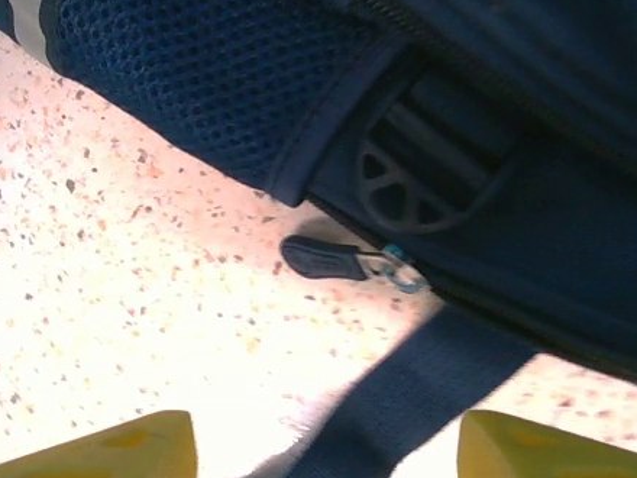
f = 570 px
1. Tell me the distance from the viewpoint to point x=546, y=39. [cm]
approximately 9.6 centimeters
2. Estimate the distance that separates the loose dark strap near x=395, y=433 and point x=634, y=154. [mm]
approximately 93 millimeters
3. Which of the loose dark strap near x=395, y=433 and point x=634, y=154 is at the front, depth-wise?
point x=634, y=154
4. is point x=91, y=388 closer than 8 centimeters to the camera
no
